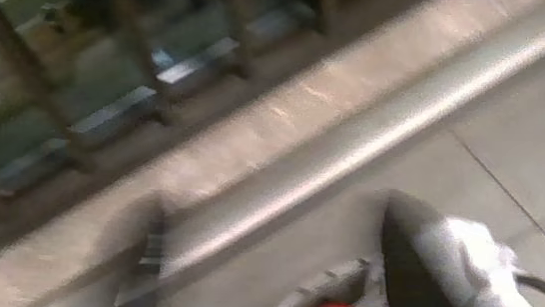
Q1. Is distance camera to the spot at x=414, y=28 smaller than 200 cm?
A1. Yes.

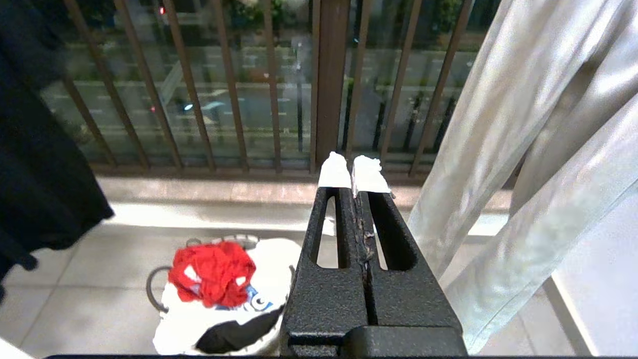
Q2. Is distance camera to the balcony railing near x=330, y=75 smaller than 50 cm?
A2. No.

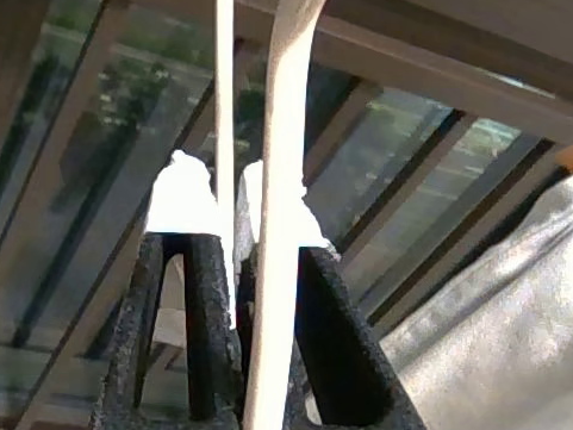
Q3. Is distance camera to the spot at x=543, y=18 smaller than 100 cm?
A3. Yes.

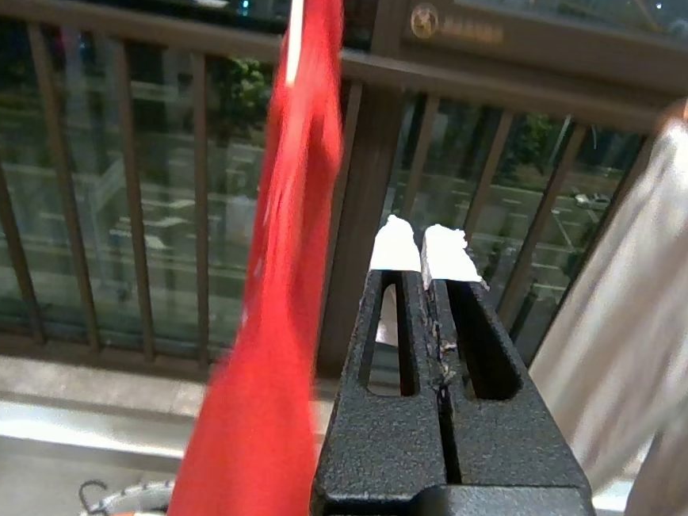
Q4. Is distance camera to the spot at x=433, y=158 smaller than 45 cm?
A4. No.

